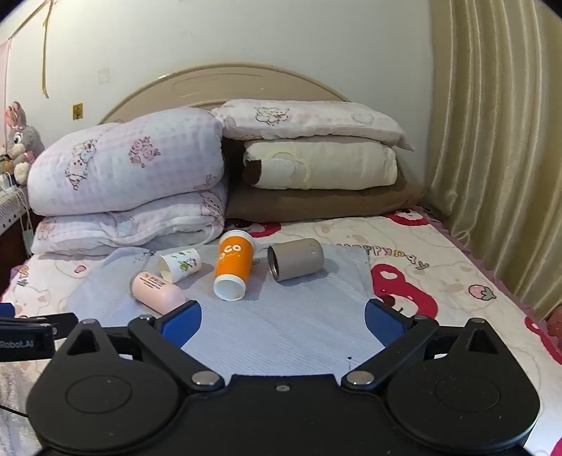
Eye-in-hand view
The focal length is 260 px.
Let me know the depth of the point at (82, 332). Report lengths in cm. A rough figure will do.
7 cm.
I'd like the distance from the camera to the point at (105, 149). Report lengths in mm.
540 mm.
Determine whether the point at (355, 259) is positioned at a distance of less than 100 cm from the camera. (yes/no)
Yes.
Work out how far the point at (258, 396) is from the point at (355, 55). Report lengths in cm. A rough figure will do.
138 cm.
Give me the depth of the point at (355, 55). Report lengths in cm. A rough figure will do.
99 cm.
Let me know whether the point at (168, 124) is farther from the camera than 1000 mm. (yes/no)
No.
